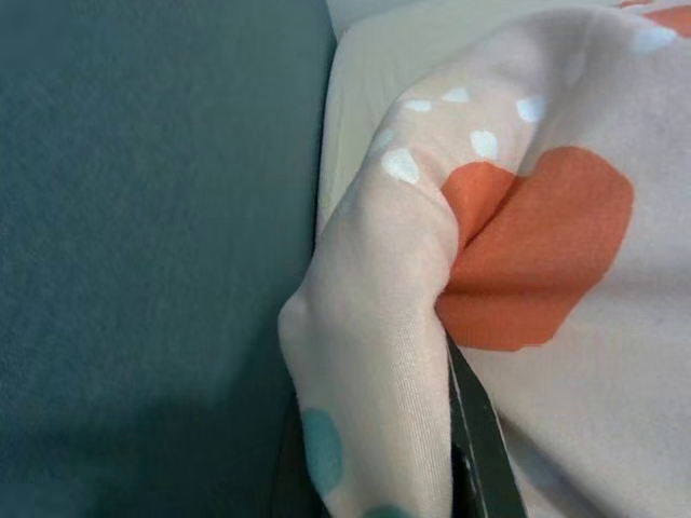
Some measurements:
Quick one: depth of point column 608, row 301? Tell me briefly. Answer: Seen from the camera, point column 608, row 301 lies at a depth of 91 millimeters.
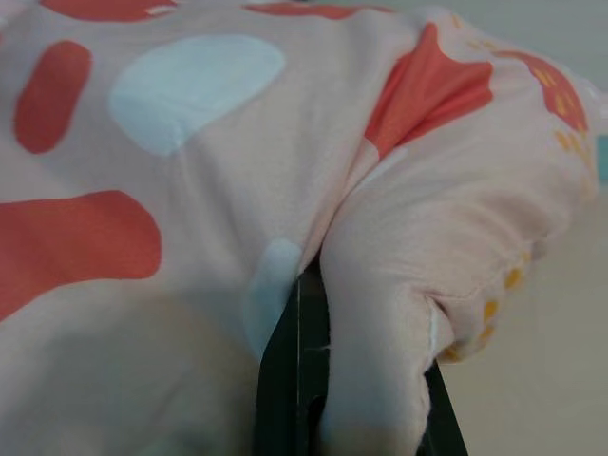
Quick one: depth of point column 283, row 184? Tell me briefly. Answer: Seen from the camera, point column 283, row 184 lies at a depth of 98 millimeters.
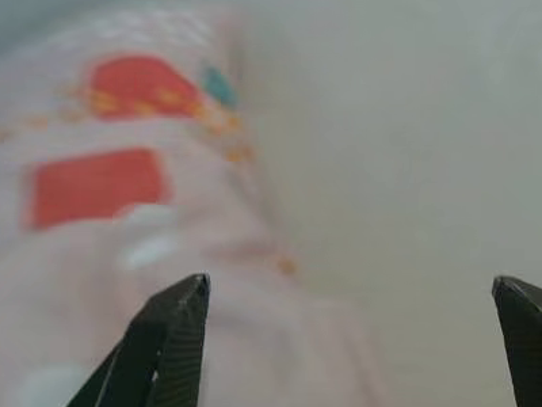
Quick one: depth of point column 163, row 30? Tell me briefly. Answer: Seen from the camera, point column 163, row 30 lies at a depth of 382 millimeters.
